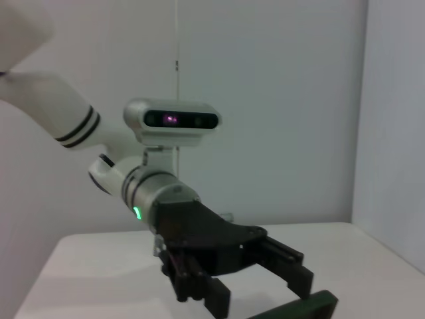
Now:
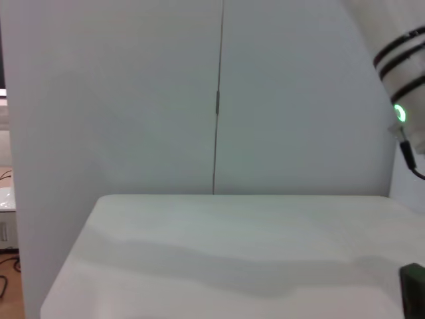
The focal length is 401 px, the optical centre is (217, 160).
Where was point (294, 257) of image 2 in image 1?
[248, 298]
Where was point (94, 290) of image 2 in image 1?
out of view
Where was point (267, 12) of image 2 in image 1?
[222, 51]
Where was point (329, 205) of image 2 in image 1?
[292, 235]
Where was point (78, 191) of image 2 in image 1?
[41, 233]
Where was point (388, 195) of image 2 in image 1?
[350, 221]
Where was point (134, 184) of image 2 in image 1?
[98, 223]
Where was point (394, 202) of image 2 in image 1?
[357, 228]
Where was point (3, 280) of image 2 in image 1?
out of view
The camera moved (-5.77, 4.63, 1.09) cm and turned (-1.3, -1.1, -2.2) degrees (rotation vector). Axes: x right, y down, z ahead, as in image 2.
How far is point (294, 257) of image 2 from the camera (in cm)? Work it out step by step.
Same point in image 1: (248, 298)
Lens distortion: small
With the camera's turn undone = (248, 298) rotated by (1.3, 1.1, 2.2) degrees = (250, 289)
Disparity in x = 250 - 294 = -44 px
Pixels from centre = 250 - 217 = 33 px
Depth = (focal length * move right - pixels from centre * move ahead) / disparity = (401 * (-5.77) - 33 * 1.09) / (-44) = (-2313.77 - 35.97) / (-44) = -2349.74 / (-44) = 53.4 cm
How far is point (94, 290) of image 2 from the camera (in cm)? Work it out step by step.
Same point in image 1: out of view, so can't triangulate
Depth by eye ≈ 43.5 cm
